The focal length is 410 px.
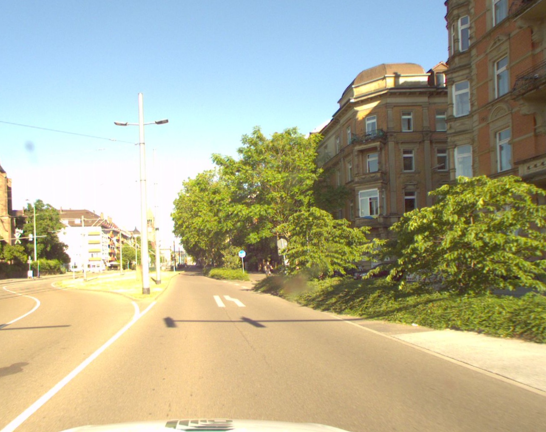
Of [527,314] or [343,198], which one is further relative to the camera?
[343,198]

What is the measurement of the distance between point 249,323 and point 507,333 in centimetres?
555

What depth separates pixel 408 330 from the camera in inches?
377

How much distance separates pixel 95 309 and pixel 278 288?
9447 mm

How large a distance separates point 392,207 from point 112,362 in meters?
35.4

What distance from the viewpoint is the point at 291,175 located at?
38835 millimetres

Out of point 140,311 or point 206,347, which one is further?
point 140,311

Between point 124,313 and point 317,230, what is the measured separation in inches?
343

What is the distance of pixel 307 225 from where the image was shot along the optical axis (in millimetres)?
18339

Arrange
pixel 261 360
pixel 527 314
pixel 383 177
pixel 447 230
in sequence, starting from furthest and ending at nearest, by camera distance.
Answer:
pixel 383 177
pixel 447 230
pixel 527 314
pixel 261 360

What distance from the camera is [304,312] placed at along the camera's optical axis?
1317 centimetres

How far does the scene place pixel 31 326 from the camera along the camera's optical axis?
9.99m

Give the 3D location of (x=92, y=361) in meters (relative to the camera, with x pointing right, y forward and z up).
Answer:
(-2.89, 5.99, -2.29)

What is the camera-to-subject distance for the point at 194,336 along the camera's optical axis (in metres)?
8.62

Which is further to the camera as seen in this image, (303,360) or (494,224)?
(494,224)

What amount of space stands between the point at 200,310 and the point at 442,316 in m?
7.07

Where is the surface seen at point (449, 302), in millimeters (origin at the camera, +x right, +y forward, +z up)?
(3857, 10171, -1994)

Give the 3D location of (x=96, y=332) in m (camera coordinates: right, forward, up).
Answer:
(-4.19, 8.94, -2.68)

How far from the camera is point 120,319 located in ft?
36.1

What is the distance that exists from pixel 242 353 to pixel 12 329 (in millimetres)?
6871

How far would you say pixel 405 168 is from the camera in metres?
39.7

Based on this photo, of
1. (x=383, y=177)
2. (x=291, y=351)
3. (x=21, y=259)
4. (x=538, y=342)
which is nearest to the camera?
(x=291, y=351)

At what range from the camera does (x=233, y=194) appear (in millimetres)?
47019
